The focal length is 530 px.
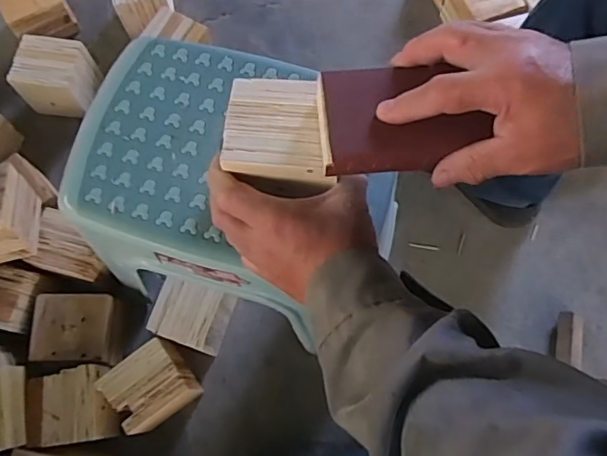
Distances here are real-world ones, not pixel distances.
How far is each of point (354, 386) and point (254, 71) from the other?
1.100 feet

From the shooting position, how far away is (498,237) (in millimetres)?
798

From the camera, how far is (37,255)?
0.71 metres

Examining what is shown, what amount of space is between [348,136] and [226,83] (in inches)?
8.41

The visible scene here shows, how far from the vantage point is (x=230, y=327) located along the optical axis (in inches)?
30.09

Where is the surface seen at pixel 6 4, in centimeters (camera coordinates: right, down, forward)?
(-47.6, -35.8, 85.7)

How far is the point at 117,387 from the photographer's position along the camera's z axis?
65.7 centimetres

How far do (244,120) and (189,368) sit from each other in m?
0.44

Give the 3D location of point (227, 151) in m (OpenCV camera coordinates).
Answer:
(-0.059, -0.059, 0.410)

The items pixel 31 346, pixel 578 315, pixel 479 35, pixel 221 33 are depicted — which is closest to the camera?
pixel 479 35

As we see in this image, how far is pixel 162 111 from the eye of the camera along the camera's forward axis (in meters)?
0.53

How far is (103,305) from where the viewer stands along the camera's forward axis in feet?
2.35

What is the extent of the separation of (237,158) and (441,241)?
0.47 m

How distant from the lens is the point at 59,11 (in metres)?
0.87

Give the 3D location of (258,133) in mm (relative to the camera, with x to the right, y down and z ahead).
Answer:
(-35, -73, 415)

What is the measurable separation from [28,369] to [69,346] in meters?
0.06

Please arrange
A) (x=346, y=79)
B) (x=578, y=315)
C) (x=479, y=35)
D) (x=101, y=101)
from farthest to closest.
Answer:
1. (x=578, y=315)
2. (x=101, y=101)
3. (x=346, y=79)
4. (x=479, y=35)

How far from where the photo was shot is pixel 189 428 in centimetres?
72.8

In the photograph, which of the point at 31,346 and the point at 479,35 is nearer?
the point at 479,35

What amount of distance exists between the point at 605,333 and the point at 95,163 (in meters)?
0.70

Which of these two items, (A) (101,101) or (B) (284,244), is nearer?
(B) (284,244)

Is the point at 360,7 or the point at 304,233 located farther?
the point at 360,7

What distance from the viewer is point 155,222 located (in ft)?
1.62
